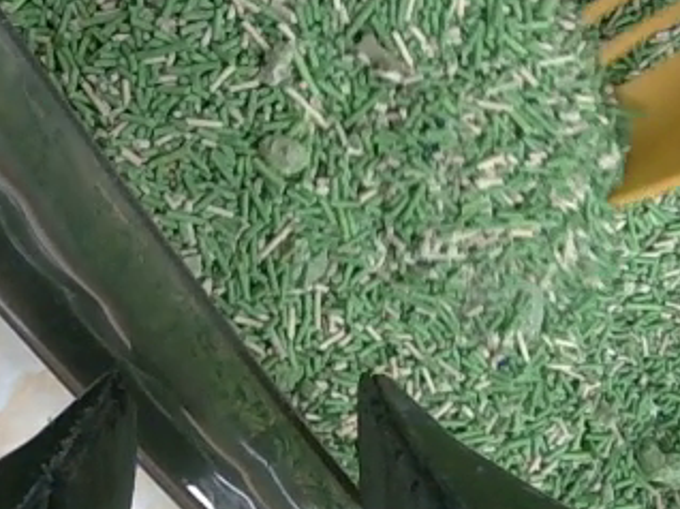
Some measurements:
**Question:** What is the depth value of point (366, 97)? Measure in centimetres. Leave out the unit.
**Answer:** 19.5

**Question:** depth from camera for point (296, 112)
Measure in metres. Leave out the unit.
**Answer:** 0.188

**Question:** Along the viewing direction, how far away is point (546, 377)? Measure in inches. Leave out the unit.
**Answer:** 8.8

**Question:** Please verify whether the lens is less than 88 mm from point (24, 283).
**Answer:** No.

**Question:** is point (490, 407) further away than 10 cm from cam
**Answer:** Yes.

